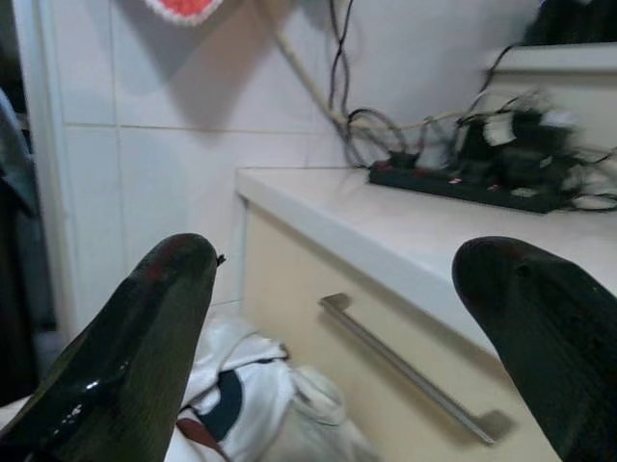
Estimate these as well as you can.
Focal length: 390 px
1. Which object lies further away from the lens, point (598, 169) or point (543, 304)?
point (598, 169)
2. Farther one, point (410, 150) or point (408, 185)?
point (410, 150)
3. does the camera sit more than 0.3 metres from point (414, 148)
yes
